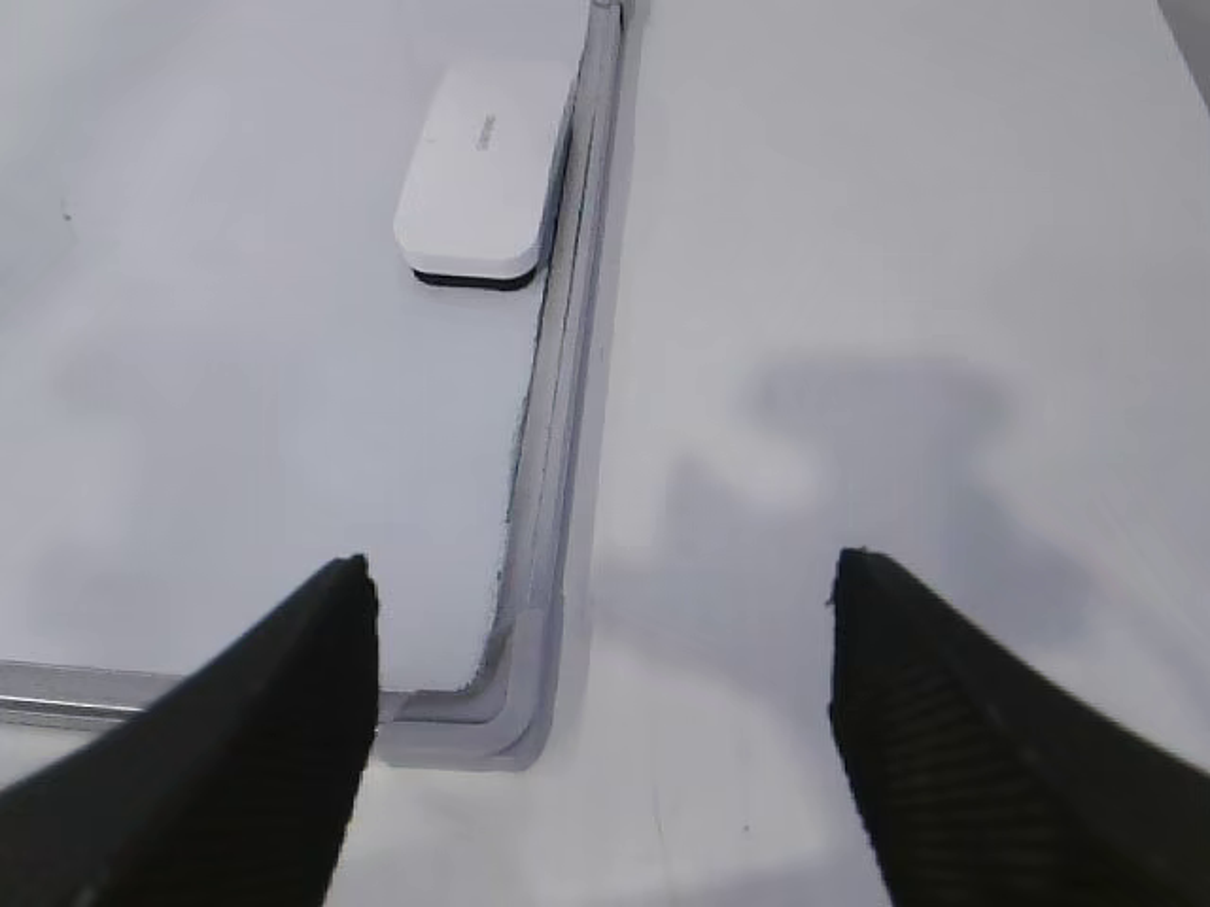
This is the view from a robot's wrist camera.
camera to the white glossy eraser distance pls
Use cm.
39.5 centimeters

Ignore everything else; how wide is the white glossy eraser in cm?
6.5 centimeters

